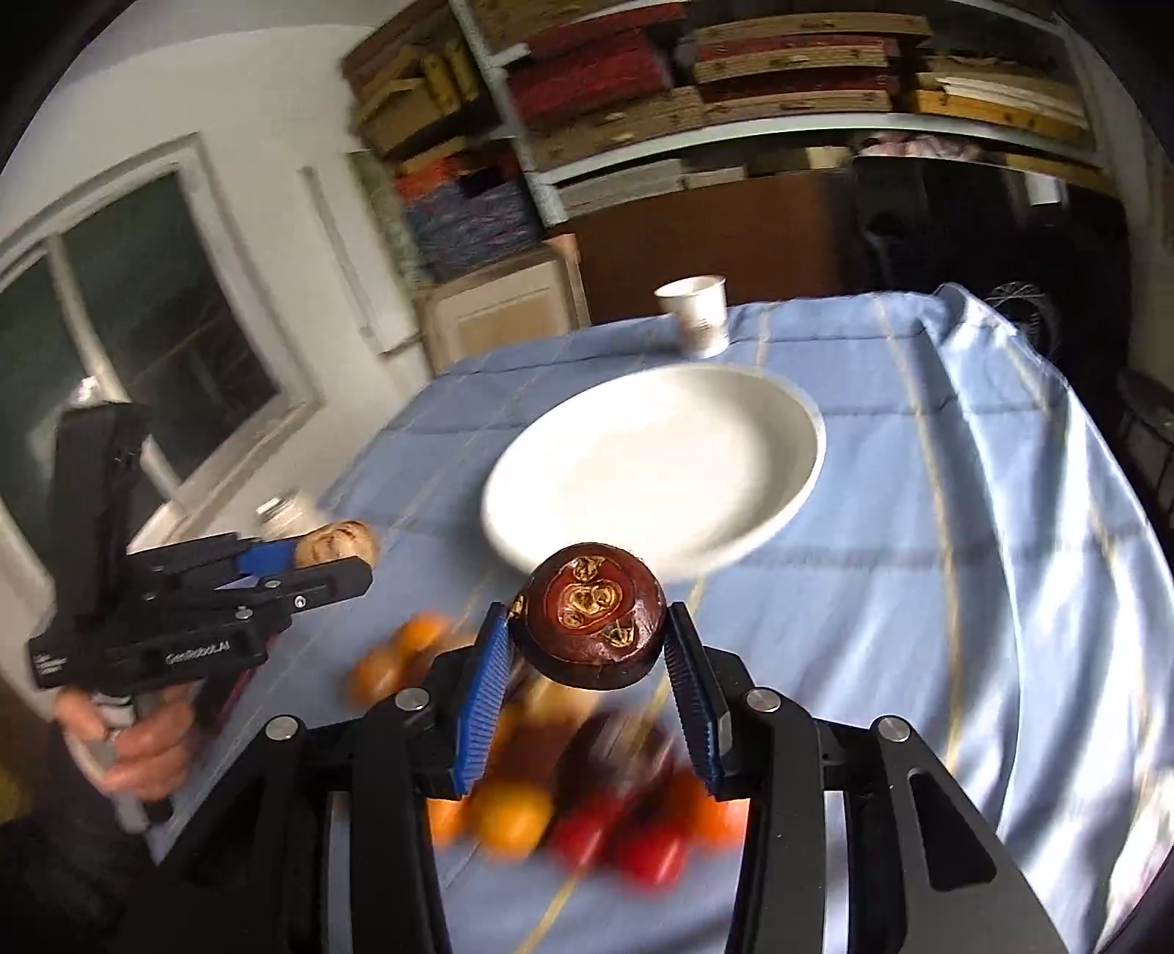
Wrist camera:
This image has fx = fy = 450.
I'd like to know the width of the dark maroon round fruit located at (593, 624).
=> approximately 0.04m
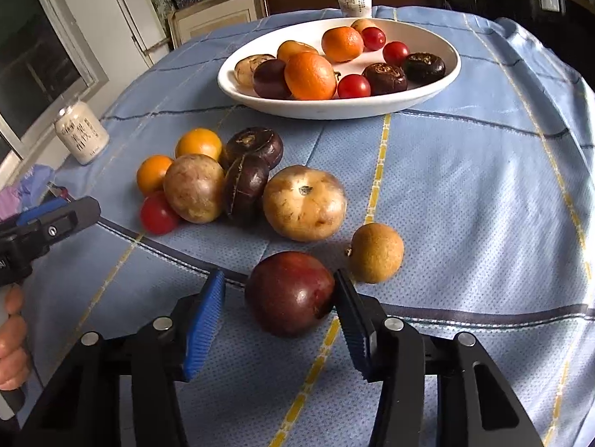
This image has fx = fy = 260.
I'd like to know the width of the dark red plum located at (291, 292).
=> approximately 0.04m
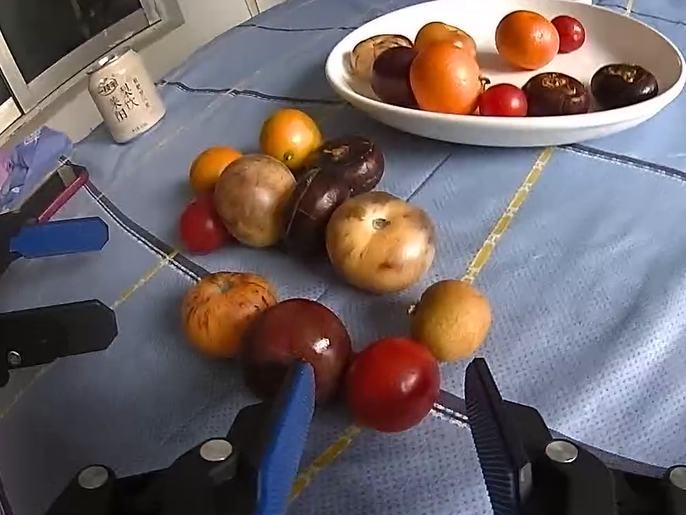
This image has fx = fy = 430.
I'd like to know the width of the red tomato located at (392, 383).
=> approximately 0.03m
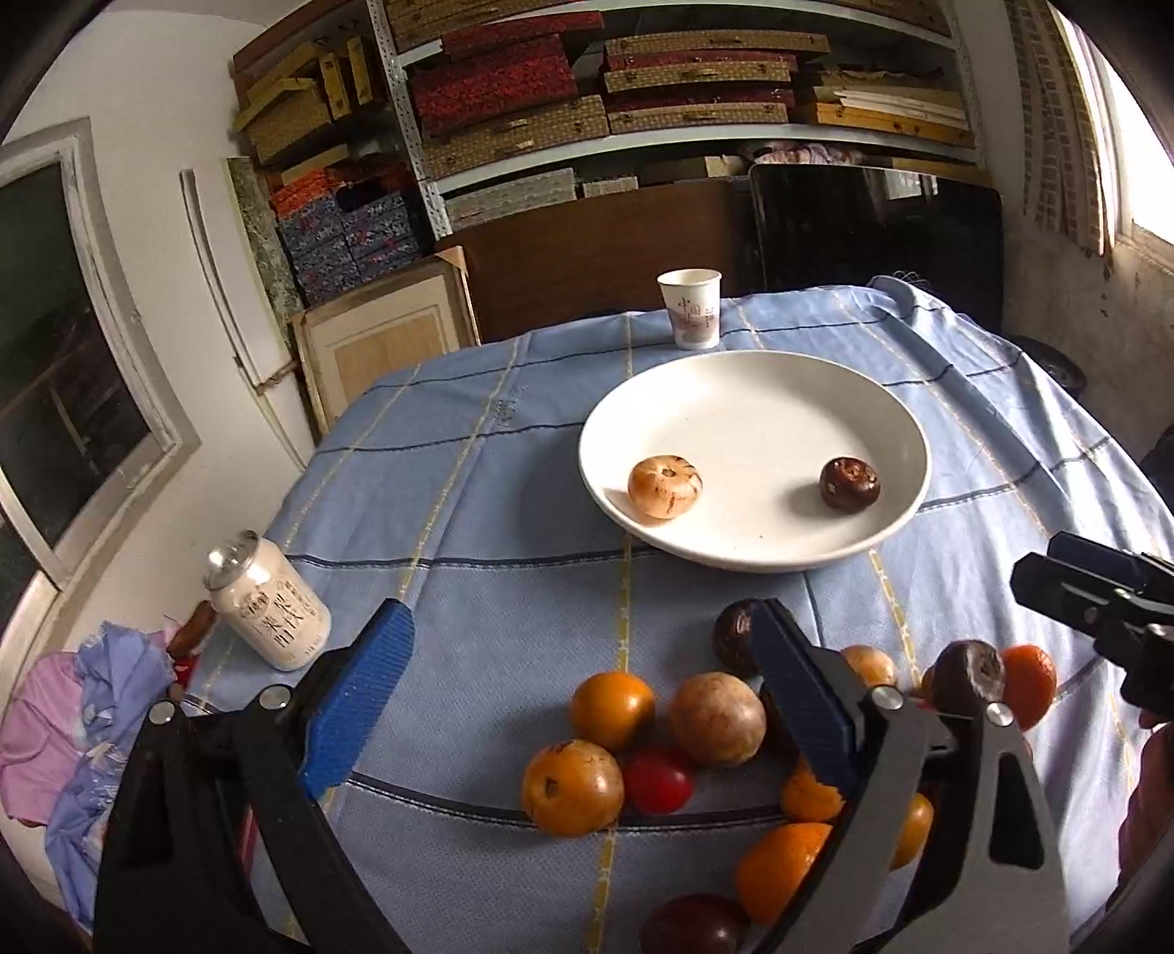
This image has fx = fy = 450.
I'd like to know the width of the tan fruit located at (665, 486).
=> approximately 0.05m
